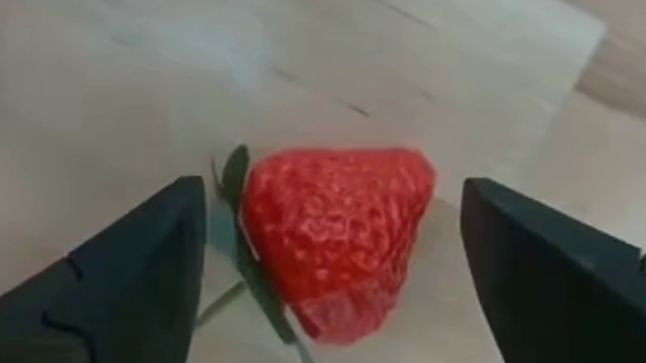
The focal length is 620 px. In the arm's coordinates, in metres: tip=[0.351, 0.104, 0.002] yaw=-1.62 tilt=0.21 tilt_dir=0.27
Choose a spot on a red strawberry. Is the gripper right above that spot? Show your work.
Red strawberry: pixel (335, 207)
Spot straight below the gripper: (351, 204)
Gap right in the picture ≈ -0.003 m
Gap up in the picture ≈ 0.001 m
Picture right, in the arm's axes = (cos(yaw), sin(yaw)) = (cos(-1.62), sin(-1.62)) = (-0.049, -0.999)
Picture up, in the arm's axes = (-sin(yaw), cos(yaw)) = (0.999, -0.049)
Move = gap right · picture right + gap up · picture up = -0.003 · (-0.049, -0.999) + 0.001 · (0.999, -0.049) = (0.001, 0.003) m
New position = tip + move = (0.351, 0.104) + (0.001, 0.003) = (0.352, 0.107) m
Length of the move = √(0.001² + 0.003²) = 0.003 m
Lined up (within 0.02 m)? 0.003 < 0.02, so yes
